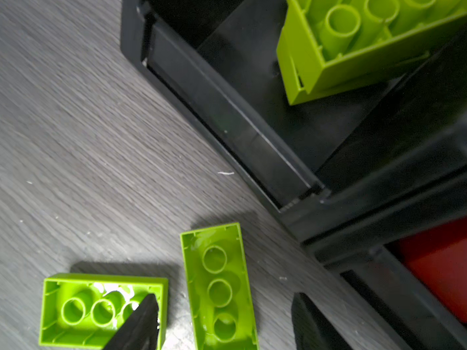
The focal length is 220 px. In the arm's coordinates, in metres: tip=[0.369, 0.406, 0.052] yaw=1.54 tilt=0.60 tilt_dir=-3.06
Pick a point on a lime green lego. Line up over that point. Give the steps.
Lime green lego: pixel (222, 309)
Going straight down, the gripper lands at: (227, 286)
Gap right in the image: about -0.003 m
Gap up in the image: about -0.010 m
Image right, in the arm's axes = (cos(yaw), sin(yaw)) = (cos(1.54), sin(1.54)) = (0.031, 1.000)
Image up, in the arm's axes = (-sin(yaw), cos(yaw)) = (-1.000, 0.031)
Move = gap right * image right + gap up * image up = -0.003 * (0.031, 1.000) + (-0.010) * (-1.000, 0.031) = (0.010, -0.003) m
Goal = tip + move = (0.369, 0.406) + (0.010, -0.003) = (0.379, 0.403) m
Distance to move = sqrt(0.010^2 + (-0.003)^2) = 0.010 m
Lined up to begin with (within 0.02 m)? 0.010 < 0.02, so yes
